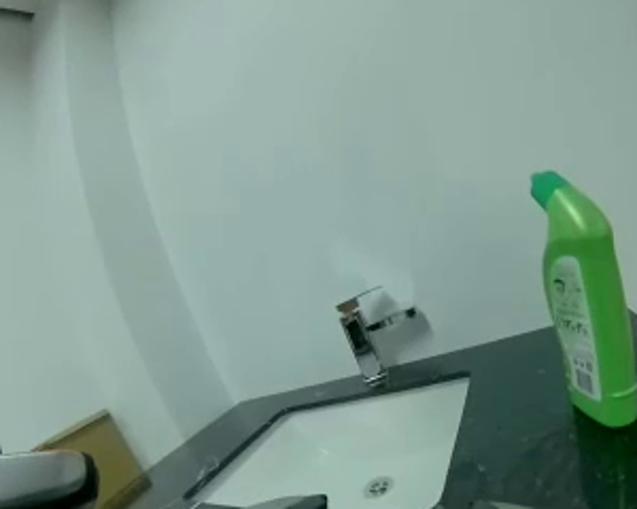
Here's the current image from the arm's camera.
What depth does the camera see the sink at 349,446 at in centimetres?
Around 45 cm.
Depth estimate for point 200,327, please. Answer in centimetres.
Its depth is about 92 cm.
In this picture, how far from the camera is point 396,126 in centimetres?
Roughly 60 cm from the viewpoint.
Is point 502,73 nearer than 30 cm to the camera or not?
no
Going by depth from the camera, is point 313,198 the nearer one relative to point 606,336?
no
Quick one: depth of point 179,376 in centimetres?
81 cm, roughly.
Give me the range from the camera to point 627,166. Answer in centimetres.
About 39 cm.
